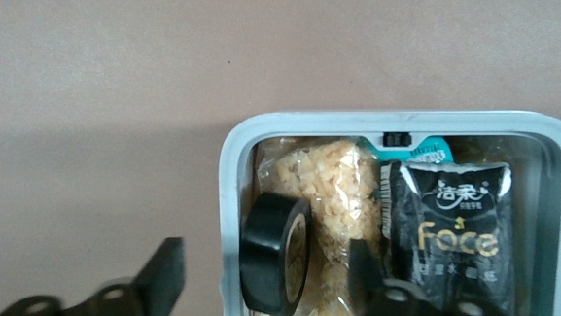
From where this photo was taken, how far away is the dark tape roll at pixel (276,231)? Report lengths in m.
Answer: 0.16
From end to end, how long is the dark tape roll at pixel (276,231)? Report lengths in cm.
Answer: 5
